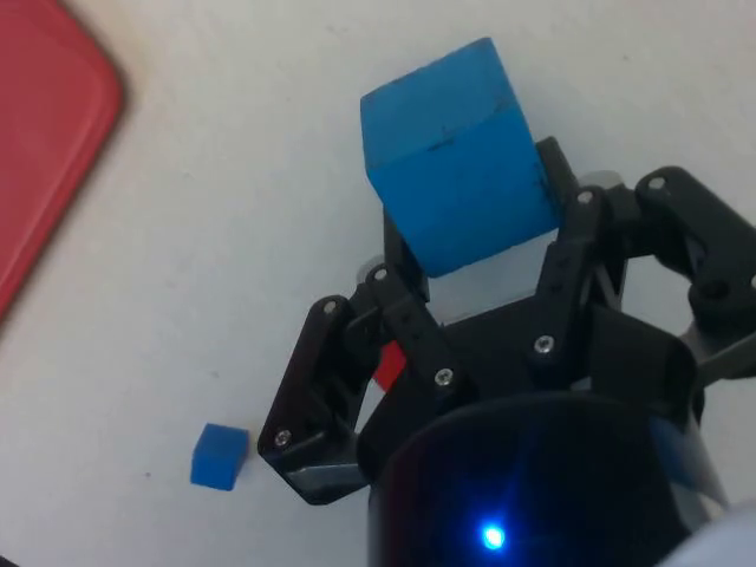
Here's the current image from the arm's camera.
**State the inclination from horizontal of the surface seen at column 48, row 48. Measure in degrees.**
About 10°

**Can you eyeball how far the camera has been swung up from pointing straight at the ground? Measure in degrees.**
About 32°

